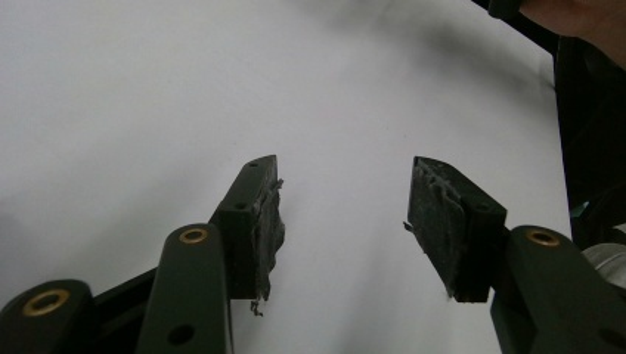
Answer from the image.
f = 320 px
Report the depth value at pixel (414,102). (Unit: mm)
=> Approximately 236 mm
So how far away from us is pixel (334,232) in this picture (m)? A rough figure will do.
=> Approximately 0.16 m
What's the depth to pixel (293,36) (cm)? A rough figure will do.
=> Approximately 23 cm
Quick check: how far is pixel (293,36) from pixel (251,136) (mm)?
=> Approximately 99 mm
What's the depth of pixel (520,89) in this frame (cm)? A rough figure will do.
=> Approximately 31 cm
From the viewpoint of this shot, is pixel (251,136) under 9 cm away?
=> No
